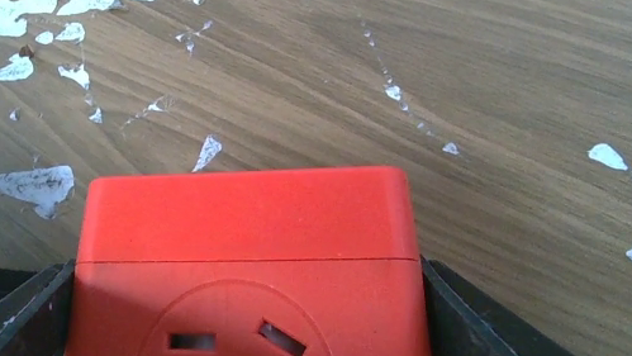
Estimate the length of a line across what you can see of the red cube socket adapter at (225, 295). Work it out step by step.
Physical span ≈ 5.7 cm
Edges: (74, 295), (422, 295)
Span in the image = 422 - 74 = 348 px
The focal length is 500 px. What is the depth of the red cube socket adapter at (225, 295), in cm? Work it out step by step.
Depth = focal length * physical span / span in the image = 500 * 5.7 / 348 = 8.2 cm
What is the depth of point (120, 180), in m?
0.091
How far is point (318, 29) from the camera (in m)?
0.165
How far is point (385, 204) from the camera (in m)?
0.083
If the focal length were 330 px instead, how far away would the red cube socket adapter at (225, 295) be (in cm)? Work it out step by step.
Depth = focal length * physical span / span in the image = 330 * 5.7 / 348 = 5.4 cm
